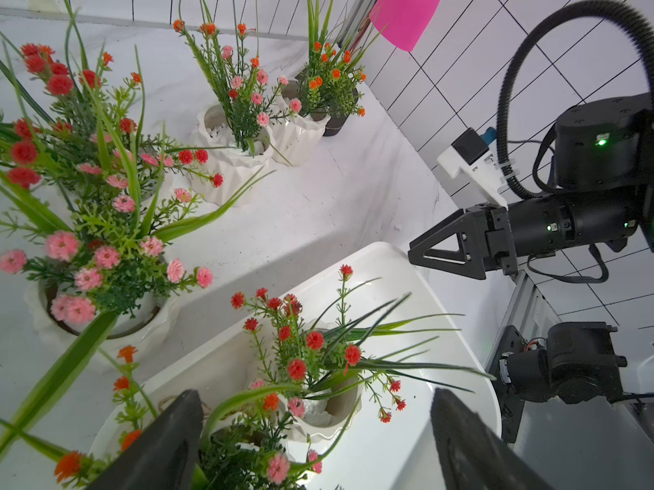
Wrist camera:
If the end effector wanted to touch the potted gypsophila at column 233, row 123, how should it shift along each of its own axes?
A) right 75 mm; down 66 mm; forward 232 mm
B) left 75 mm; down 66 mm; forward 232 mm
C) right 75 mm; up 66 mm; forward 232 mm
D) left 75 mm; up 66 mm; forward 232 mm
D
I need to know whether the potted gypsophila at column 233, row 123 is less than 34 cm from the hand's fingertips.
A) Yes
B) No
A
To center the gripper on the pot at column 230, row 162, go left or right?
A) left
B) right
A
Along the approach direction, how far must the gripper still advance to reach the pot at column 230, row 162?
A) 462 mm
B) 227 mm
B
